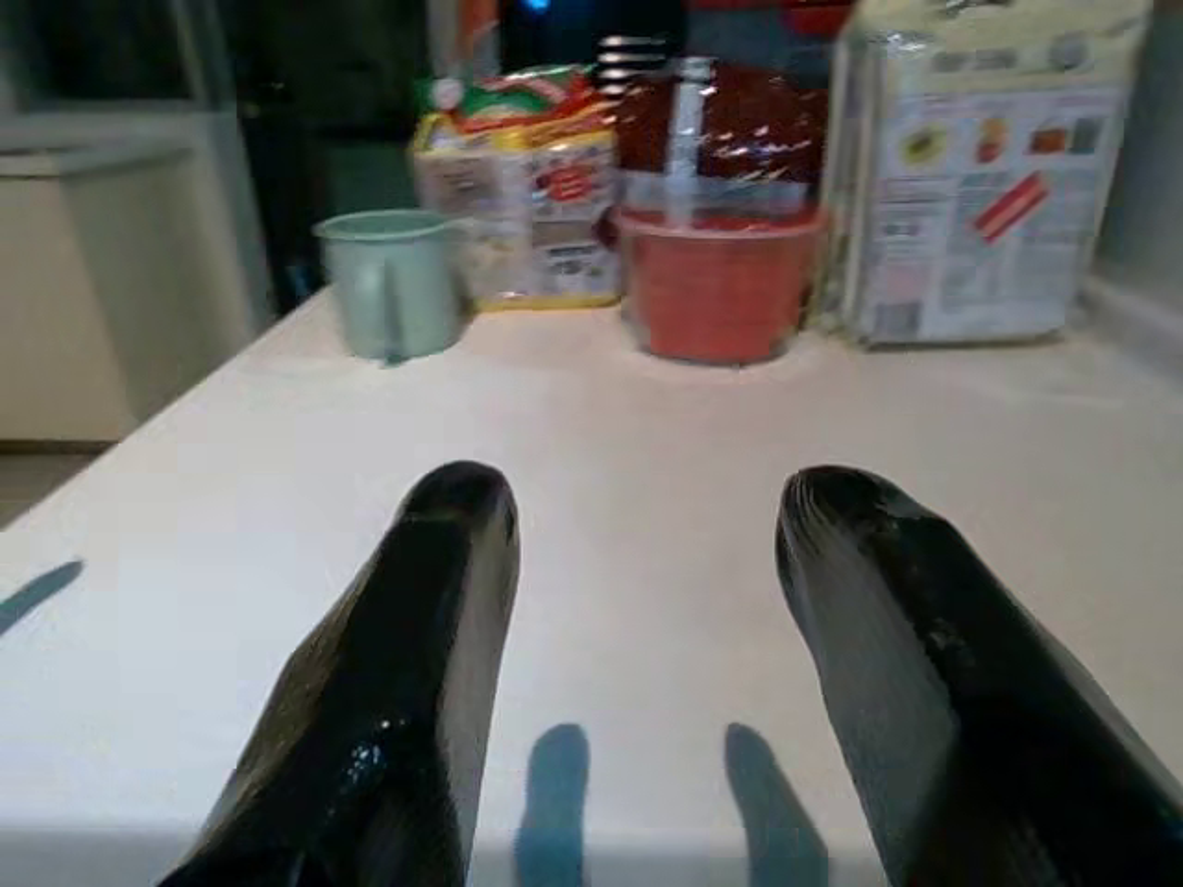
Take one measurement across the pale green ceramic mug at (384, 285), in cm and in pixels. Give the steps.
Actual span ≈ 7.6 cm
Opposite edges: (334, 288), (458, 282)
Apparent span = √((458 - 334)² + (288 - 282)²) = 124 px
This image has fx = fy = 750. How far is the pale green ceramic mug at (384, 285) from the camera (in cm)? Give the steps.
Distance from the camera = focal length · actual span / apparent span = 750 · 7.6 / 124 = 46.0 cm
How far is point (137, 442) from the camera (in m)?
0.379
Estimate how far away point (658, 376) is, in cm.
44.0
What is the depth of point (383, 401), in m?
0.415
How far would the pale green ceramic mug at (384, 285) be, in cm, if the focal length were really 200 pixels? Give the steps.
Distance from the camera = focal length · actual span / apparent span = 200 · 7.6 / 124 = 12.3 cm
